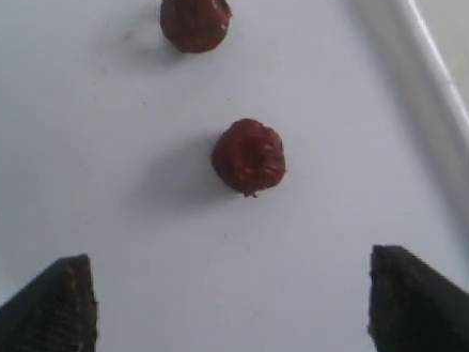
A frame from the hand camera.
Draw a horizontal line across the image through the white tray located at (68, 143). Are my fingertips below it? Yes.
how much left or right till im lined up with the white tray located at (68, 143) To be in line with the white tray located at (68, 143), the fingertips should slide 6 cm left.
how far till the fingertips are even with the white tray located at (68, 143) Moving straight along its axis, the tool tip reaches the level of the white tray located at (68, 143) after 8 cm.
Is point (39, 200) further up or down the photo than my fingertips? Point (39, 200) is further up in the photo.
